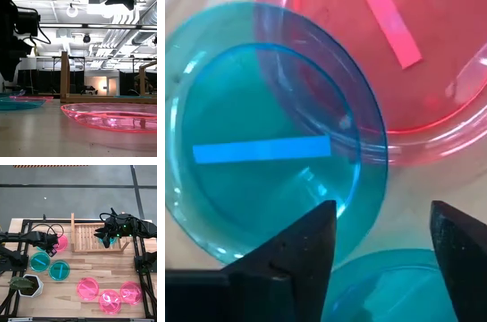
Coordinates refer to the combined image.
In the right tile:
- Give the straight-line distance between the teal plate at (252, 161) and the tool tip. Tell me briefly.
- 10.5cm in a straight line.
- Which side of the fingers is the pink plate at (431, 72) on, and how far over? Answer in a sentence.
- It comes to 2.9cm right.
- vertical distance from gripper axis to the pink plate at (431, 72) (gripper frame)? Answer in a sentence.
- Jog 4.8cm up.
- Would the gripper still be short of the pink plate at (431, 72) after advancing 6cm in the direction it points? Reply YES or NO.
- YES
